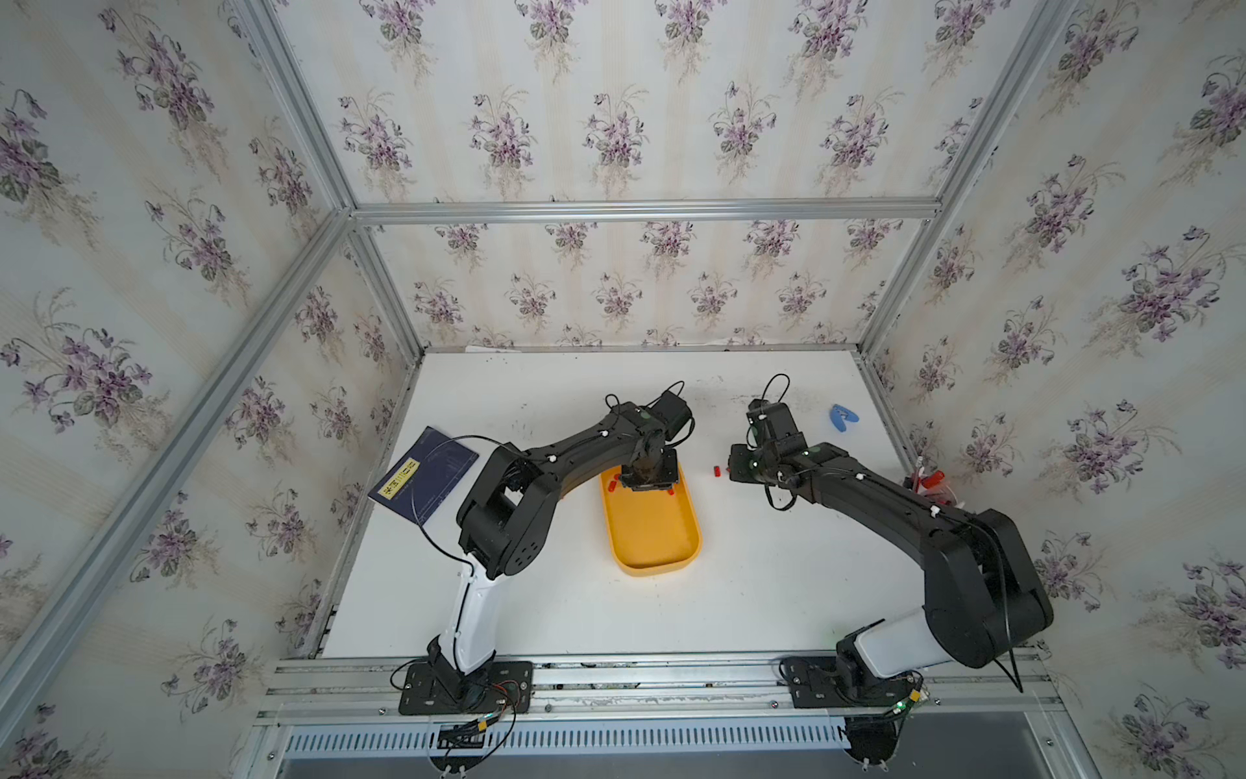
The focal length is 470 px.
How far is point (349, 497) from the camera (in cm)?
98.2
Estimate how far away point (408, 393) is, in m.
1.20
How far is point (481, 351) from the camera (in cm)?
125.4
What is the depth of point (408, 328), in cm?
118.7
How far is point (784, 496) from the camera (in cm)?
96.7
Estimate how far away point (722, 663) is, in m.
0.78
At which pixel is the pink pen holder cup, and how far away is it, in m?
(932, 483), 0.861 m
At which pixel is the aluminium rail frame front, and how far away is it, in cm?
(720, 692), 74.9 cm
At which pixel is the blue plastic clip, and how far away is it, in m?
(839, 414), 1.082 m
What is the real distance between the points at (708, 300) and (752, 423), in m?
0.52
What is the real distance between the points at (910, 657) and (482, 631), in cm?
52.6
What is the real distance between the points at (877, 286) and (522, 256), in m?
0.84
